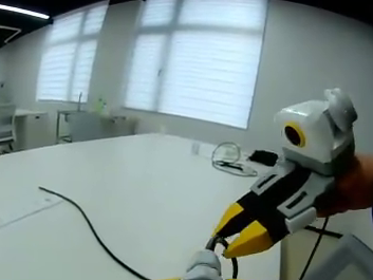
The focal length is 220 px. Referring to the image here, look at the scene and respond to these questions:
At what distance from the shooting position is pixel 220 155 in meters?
1.542

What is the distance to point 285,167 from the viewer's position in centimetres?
24.4

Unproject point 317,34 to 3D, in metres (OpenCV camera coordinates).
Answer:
(1.422, -1.276, 2.017)

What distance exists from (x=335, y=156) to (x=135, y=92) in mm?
3043

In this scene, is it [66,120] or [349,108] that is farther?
[66,120]

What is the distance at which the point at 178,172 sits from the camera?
1009 millimetres

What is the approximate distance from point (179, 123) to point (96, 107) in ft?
4.919

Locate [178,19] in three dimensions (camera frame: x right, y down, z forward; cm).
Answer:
(-13.6, -165.6, 273.5)

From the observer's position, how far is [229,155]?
160.6 centimetres

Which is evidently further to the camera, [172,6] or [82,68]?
[82,68]

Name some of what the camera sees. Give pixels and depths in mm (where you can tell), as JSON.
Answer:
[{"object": "pale cable gland", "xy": [202, 270]}, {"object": "black cable", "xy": [97, 238]}, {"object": "power strip", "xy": [13, 218], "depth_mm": 398}]

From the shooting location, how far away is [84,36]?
11.402 ft

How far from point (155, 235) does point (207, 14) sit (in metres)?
2.831

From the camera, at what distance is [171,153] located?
4.608 ft

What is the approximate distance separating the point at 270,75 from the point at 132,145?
5.514ft

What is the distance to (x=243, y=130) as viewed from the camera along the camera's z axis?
243.0 cm

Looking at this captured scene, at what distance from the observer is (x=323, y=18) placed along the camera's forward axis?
6.455 ft

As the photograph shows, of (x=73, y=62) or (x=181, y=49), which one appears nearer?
(x=181, y=49)
